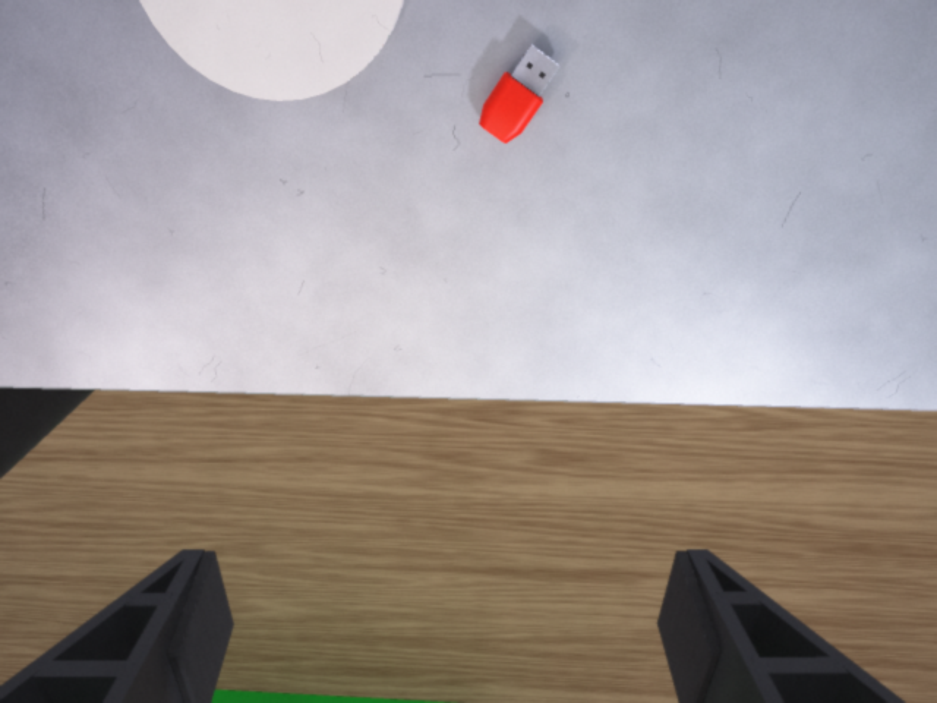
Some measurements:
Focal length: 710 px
### Can you confirm the plug seen at column 517, row 95 lies to the right of the end effector?
yes

### Is the spot at pixel column 564, row 87 leftwards compared to the claw?
no

### What is the depth gap between the gripper fingertips and the plug seen at column 517, row 95, along the approach direction only? Tell me briefly.
18.4cm in the pointing direction.

### how far r the fingers from the spot at pixel column 931, row 404
Tell me briefly.
I estimate 27.6cm.

### From the wrist camera view, is the spot at pixel column 107, row 380 on the gripper's left side?
yes

### I want to know how far the spot at pixel column 564, row 87 is from the camera. Tell me briefly.
It's about 25.0cm away.

